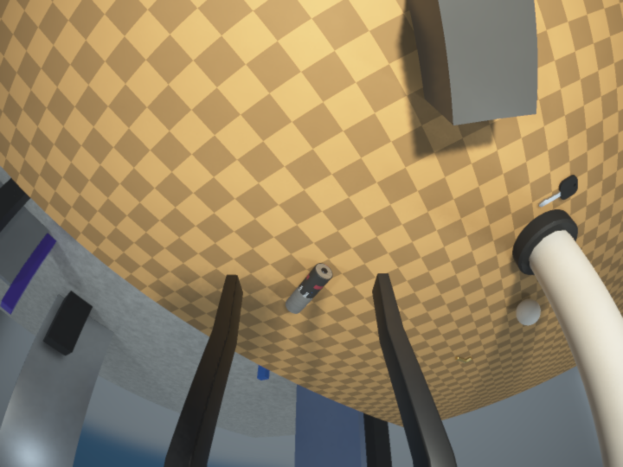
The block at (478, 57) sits 5 inches from the camera.
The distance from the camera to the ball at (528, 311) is 13 inches.
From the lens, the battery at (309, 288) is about 12 inches away.
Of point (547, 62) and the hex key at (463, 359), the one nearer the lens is point (547, 62).
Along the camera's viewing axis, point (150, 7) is 6 inches out.
